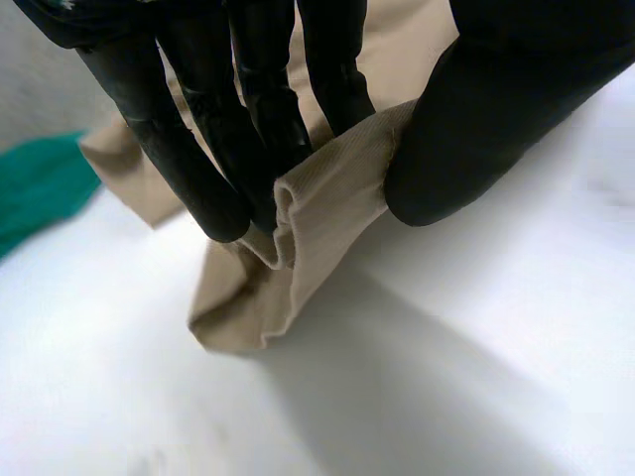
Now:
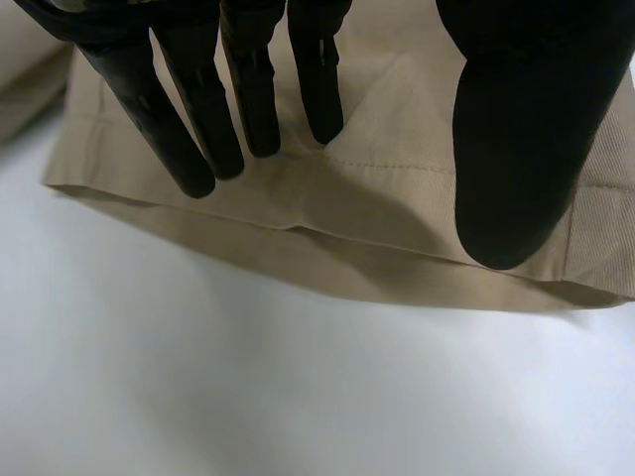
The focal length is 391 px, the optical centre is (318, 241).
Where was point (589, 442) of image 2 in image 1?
out of view
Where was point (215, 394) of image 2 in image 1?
out of view
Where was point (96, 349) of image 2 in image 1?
out of view
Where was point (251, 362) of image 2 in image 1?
out of view
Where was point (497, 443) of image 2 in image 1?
out of view
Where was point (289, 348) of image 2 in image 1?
out of view
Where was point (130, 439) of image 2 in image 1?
out of view
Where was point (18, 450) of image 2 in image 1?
out of view
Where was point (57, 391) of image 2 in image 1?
out of view
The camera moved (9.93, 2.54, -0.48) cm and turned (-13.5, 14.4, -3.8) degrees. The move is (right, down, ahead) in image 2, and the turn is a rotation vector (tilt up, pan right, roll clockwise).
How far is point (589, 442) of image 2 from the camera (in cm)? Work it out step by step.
Same point in image 1: out of view, so can't triangulate
Depth by eye ≈ 13.8 cm
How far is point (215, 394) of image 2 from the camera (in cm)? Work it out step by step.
Same point in image 1: out of view, so can't triangulate
Depth by eye ≈ 15.1 cm
